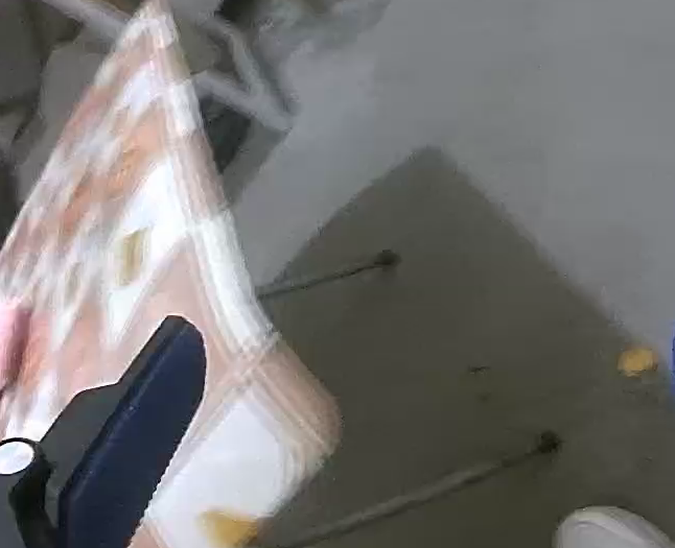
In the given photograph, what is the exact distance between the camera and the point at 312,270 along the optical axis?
1.124 m

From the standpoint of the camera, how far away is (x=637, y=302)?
652 millimetres

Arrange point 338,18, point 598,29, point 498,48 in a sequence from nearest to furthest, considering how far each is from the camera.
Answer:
point 598,29 → point 498,48 → point 338,18

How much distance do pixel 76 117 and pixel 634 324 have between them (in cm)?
73.6

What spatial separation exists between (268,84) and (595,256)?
102.6 cm

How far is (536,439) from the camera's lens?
2.278ft

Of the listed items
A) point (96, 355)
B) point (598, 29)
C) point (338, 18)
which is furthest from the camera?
point (338, 18)

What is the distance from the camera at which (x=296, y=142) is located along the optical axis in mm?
1315

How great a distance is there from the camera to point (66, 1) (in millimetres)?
1030

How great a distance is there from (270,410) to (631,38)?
72.5 cm

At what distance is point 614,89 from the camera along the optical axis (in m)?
0.750

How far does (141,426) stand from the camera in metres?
0.098

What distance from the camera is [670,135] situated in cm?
66.9

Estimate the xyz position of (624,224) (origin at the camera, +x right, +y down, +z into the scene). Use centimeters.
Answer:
(32.9, -5.0, 69.1)

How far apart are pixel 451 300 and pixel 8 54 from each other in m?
1.783

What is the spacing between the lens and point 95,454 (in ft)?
0.279

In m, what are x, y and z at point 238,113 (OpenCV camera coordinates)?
(-0.241, -0.375, 1.497)

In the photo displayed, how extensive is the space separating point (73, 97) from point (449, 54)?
3.602ft

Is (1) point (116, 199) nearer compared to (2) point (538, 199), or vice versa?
(1) point (116, 199)

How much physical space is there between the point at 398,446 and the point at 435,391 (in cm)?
9.4

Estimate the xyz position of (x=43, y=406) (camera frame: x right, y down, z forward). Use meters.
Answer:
(-0.257, 0.123, 0.516)

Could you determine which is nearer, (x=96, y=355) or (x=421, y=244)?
(x=96, y=355)

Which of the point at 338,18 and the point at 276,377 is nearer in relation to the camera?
the point at 276,377
